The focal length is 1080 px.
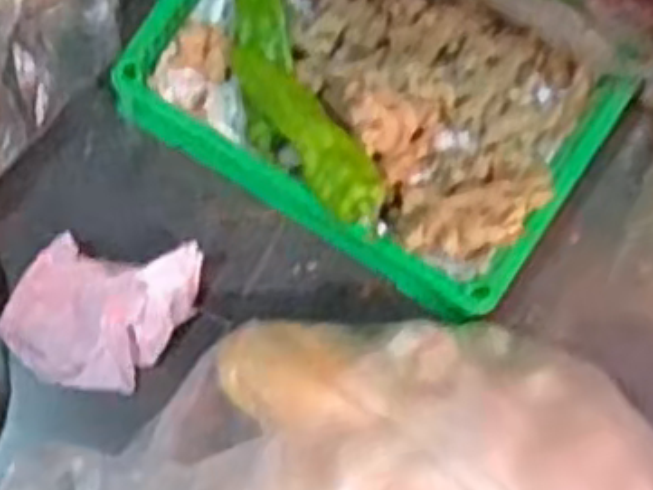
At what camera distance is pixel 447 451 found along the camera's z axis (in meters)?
0.941

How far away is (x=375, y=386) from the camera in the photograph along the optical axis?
0.944 m

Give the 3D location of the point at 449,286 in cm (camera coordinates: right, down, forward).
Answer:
(10.8, 3.9, 102.9)

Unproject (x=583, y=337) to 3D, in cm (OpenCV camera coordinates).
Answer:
(24.5, 9.2, 113.2)

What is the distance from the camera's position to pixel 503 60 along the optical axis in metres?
1.116

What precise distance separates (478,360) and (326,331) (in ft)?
0.423

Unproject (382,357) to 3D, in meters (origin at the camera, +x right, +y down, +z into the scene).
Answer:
(0.046, 0.097, 0.954)

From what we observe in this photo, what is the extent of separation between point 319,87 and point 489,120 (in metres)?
0.169

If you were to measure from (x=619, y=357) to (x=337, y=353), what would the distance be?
33.7 centimetres

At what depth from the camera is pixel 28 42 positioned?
101.0cm

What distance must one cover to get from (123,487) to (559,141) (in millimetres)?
561

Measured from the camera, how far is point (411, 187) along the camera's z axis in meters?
1.083

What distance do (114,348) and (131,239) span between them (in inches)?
6.15

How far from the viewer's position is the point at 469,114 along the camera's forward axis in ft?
3.543

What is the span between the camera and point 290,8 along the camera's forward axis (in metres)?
1.086

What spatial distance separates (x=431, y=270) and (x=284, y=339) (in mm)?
165

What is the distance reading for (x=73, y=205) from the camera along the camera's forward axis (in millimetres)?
1095

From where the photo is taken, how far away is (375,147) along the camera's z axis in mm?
1011
